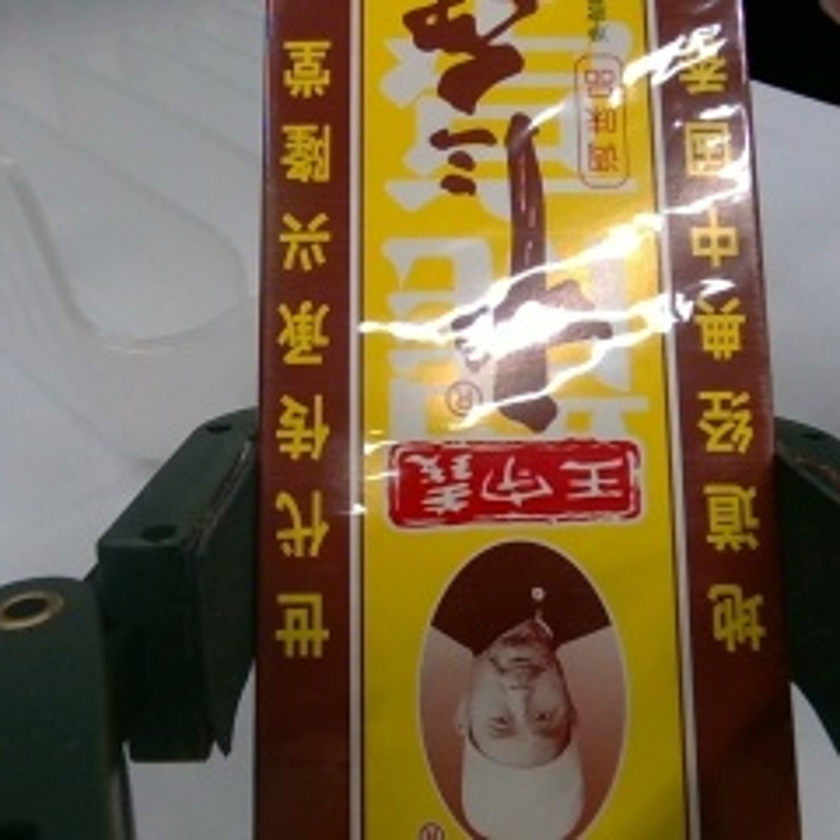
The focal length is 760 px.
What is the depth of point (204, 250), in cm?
18.1
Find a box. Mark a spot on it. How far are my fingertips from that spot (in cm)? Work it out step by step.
Where the fingertips would meet: at (495, 470), depth ≈ 11.4 cm
Box: at (519, 645), depth ≈ 7.8 cm
Ahead = object depth - fingertip depth = 7.8 - 11.4 = -3.6 cm
Right of the fingertips ≈ 0.0 cm
Down from the fingertips ≈ 1.6 cm
Distance = sqrt(ahead^2 + right^2 + down^2) = sqrt((-3.6)^2 + 0.0^2 + 1.6^2) = 3.9 cm
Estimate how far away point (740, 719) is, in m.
0.08
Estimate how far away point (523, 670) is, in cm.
7.8
